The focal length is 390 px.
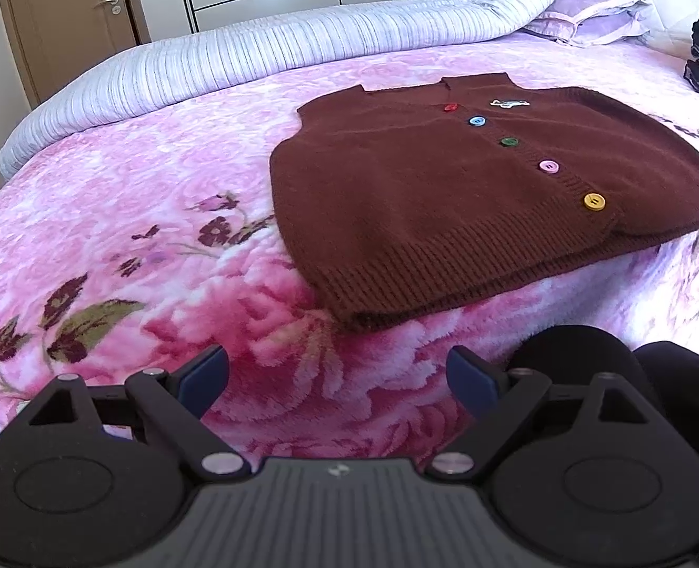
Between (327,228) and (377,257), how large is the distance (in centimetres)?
5.3

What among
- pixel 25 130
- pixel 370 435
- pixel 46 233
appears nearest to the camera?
pixel 370 435

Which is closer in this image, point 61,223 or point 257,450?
point 257,450

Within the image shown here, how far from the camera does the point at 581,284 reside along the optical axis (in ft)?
0.874

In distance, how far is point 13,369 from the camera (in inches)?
8.47

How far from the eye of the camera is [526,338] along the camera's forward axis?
0.280 meters

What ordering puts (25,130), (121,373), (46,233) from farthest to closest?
(25,130) → (46,233) → (121,373)

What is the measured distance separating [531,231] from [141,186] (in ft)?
1.463

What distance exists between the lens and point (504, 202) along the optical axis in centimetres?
28.3

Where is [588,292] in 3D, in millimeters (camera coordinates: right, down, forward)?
(193, 10, 276)

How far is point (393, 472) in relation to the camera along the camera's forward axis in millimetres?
60

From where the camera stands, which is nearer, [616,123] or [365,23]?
[616,123]

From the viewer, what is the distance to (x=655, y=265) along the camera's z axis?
29.1 centimetres

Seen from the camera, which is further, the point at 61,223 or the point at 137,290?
the point at 61,223

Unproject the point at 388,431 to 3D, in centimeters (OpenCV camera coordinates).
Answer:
(2.8, 10.6, 26.7)

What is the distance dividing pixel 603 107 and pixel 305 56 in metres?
0.652

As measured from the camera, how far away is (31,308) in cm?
27.1

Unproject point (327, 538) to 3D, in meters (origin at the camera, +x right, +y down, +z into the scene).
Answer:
(-0.003, 0.036, 0.047)

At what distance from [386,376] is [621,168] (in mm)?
306

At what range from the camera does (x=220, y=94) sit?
0.741 metres

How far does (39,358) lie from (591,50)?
53.18 inches

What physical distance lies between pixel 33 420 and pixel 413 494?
3.15 inches

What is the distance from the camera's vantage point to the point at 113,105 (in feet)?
2.315
